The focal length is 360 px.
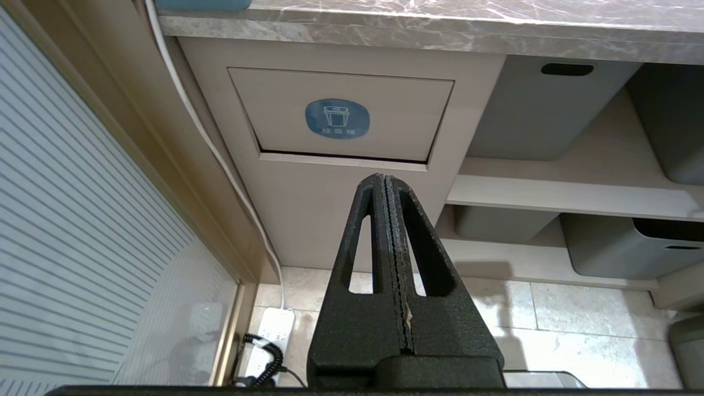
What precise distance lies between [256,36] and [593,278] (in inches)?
45.58

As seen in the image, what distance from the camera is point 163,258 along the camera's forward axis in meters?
0.620

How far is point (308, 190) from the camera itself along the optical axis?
74.2 cm

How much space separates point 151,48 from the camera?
40.5cm

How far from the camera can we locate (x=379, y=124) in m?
0.567

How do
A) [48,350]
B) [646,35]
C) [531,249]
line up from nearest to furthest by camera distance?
[646,35]
[48,350]
[531,249]

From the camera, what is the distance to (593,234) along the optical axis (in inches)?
38.59

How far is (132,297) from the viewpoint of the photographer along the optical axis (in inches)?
21.71

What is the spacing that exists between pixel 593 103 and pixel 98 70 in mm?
740

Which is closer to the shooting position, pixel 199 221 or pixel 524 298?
pixel 199 221

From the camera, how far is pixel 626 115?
0.854 m

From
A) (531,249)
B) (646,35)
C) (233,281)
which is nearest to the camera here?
(646,35)

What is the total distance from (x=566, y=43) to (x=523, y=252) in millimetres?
882

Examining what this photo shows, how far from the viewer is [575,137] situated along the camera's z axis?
712mm

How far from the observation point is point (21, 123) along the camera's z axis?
0.350m

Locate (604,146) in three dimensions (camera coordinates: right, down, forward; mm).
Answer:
(570, -124, 813)

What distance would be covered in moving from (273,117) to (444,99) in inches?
10.24

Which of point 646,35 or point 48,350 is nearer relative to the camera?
point 646,35

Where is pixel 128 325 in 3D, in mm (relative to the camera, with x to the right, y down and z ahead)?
(-340, 189, 551)

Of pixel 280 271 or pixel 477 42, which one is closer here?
pixel 477 42

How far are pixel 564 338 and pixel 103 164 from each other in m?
1.183

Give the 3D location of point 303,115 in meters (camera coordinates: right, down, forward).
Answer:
(-0.075, -0.133, 0.563)

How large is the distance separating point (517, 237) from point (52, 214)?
109.9cm
